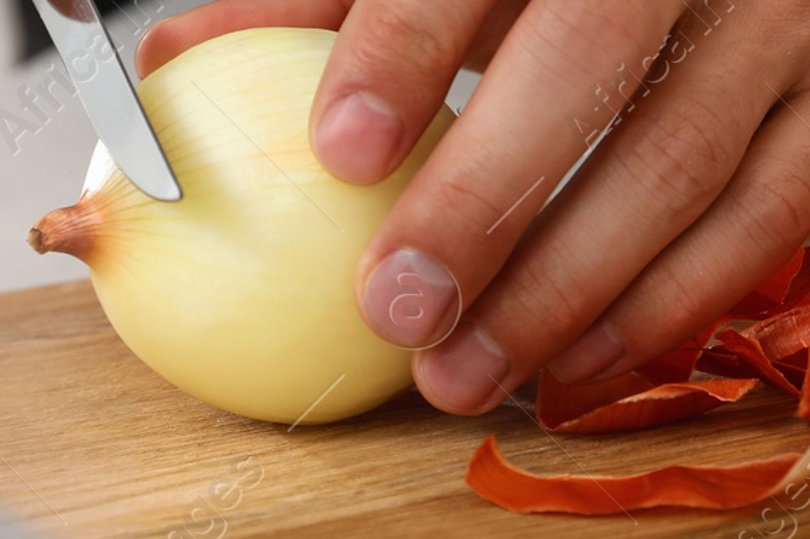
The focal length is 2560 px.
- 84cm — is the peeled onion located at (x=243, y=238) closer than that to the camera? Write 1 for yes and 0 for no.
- 1
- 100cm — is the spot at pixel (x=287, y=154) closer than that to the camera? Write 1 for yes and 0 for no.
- 1
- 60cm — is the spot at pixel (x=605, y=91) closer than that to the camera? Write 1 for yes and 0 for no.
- 1
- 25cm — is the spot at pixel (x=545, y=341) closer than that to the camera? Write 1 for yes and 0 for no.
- 0
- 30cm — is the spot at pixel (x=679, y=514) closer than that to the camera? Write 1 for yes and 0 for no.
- 0
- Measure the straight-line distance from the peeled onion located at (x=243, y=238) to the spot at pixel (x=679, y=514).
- 0.086m.
